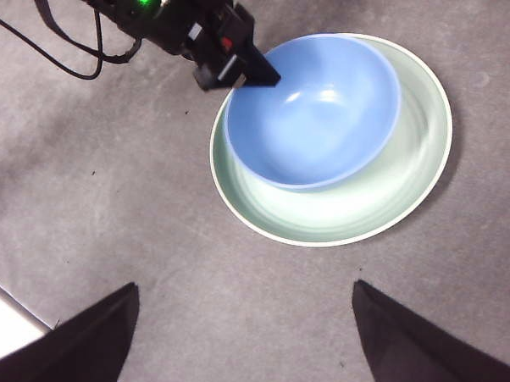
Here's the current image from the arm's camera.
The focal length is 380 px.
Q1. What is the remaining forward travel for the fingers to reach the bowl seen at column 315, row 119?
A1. 256 mm.

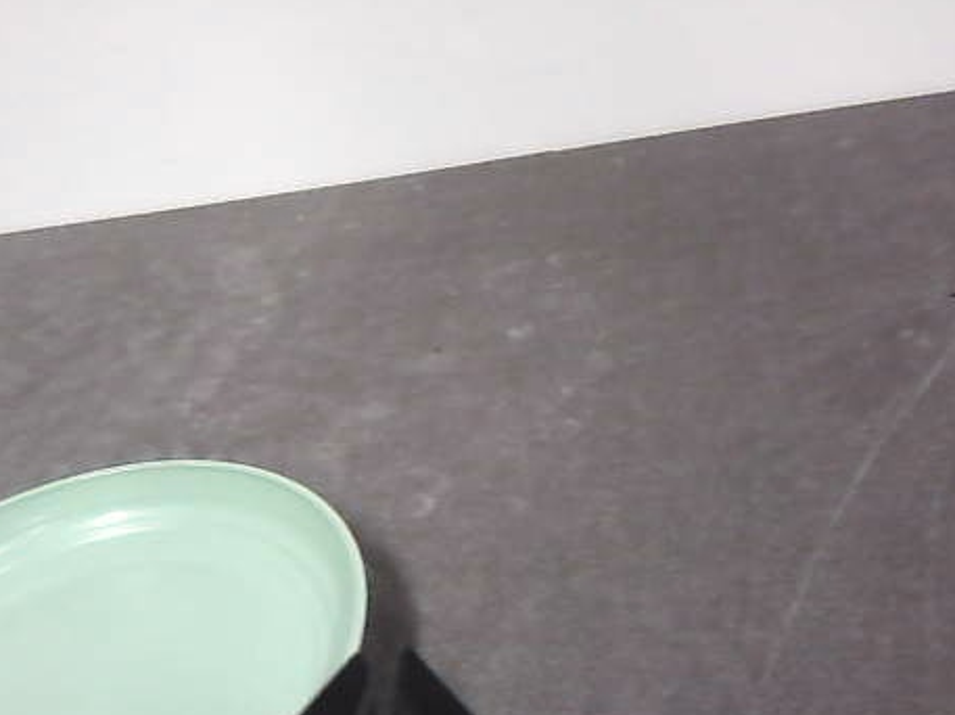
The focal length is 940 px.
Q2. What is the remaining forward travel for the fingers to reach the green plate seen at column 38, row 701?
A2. 154 mm.

